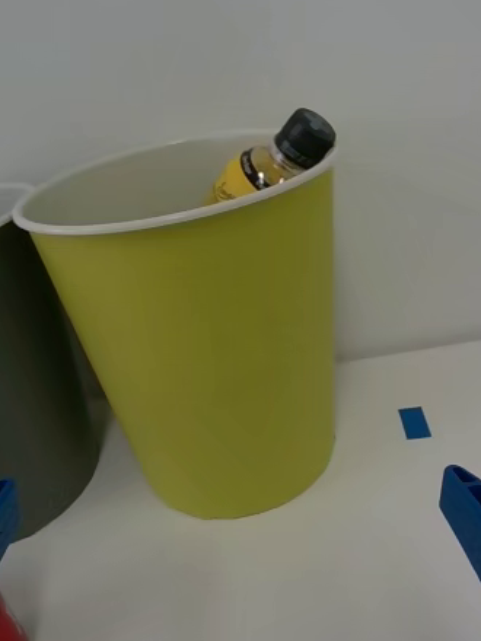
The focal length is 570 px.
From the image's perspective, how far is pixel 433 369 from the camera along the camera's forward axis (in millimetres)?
527

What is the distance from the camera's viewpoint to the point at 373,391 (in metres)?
0.52

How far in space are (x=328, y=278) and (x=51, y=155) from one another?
0.25 meters

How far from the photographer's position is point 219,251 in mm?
292

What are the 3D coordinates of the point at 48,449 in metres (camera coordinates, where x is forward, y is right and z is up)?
(0.414, -0.140, -0.094)

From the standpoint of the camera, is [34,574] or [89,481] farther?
[89,481]

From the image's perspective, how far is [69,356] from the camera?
42.4 cm

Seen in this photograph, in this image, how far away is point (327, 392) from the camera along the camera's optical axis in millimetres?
402

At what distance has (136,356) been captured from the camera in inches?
13.23

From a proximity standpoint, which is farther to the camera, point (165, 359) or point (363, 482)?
point (363, 482)

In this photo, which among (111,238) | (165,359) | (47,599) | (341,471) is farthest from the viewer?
(341,471)

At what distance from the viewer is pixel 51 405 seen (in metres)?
0.41

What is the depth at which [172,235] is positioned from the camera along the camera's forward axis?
0.28m

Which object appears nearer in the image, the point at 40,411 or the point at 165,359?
the point at 165,359

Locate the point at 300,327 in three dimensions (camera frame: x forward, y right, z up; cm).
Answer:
(34.7, 3.6, -0.4)

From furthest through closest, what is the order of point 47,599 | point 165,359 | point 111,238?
point 47,599 > point 165,359 > point 111,238

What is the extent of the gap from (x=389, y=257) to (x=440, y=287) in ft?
0.20

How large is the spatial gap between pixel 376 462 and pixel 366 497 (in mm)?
37

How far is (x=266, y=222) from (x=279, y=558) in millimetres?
224

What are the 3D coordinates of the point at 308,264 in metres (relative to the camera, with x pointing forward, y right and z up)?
(0.330, 0.039, 0.032)

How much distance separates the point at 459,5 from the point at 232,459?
0.36 m

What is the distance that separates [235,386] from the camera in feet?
1.14

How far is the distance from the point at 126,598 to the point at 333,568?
0.446ft
